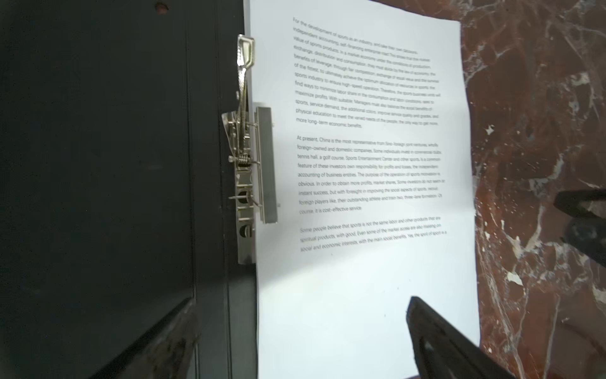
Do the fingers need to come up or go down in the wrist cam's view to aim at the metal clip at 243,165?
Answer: That's a move up.
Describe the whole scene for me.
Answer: A black folder lies open on a reddish-brown marbled surface, with a metal clip on it next to a white sheet of printed text. The sheet has three paragraphs at the top and is blank below. Dark gripper fingers show at the bottom edge, and another dark object is at the right edge.
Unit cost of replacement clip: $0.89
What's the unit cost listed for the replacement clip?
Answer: The replacement clip is listed at $0.89 per unit.
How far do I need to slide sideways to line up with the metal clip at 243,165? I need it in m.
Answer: Estimate: 0.039 meters to the left.
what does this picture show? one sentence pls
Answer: A wrist-camera view of a printed page in a black clip folder on a reddish-brown marbled surface.
